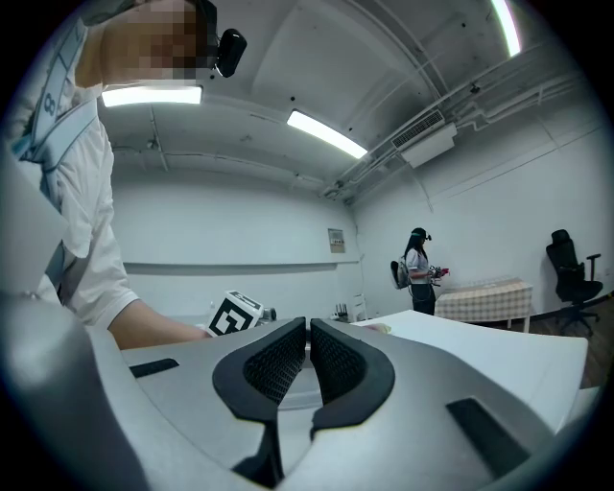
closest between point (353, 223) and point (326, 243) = point (326, 243)
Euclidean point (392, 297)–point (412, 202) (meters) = 1.9
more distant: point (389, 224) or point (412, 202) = point (389, 224)
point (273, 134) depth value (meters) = 1.9
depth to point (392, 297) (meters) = 2.6
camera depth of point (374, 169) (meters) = 2.5
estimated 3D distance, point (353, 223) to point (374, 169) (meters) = 1.4
